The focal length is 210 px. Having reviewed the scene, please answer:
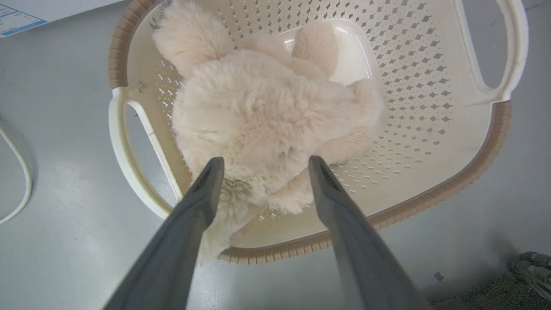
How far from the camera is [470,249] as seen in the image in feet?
1.170

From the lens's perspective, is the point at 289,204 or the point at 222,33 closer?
the point at 222,33

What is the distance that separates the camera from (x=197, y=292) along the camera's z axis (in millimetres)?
362

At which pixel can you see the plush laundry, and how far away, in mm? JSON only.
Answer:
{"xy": [267, 116], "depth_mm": 128}

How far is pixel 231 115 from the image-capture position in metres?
0.125

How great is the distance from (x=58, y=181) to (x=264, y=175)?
0.388 m

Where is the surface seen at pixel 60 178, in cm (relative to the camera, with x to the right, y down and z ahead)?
(-34.9, 3.9, 32.5)

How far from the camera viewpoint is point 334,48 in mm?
286

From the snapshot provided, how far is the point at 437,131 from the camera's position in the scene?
0.221 m

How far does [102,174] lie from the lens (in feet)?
1.064

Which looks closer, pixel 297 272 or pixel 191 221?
pixel 191 221

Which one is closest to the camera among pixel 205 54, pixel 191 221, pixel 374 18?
pixel 191 221

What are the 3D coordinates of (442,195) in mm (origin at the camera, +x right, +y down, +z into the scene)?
(140, 34, 176)

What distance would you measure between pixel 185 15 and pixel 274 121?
0.295 ft

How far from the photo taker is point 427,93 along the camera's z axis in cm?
22.7

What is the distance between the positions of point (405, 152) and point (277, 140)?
187mm

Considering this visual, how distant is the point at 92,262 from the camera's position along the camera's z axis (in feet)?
1.157

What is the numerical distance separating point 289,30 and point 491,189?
0.411 metres
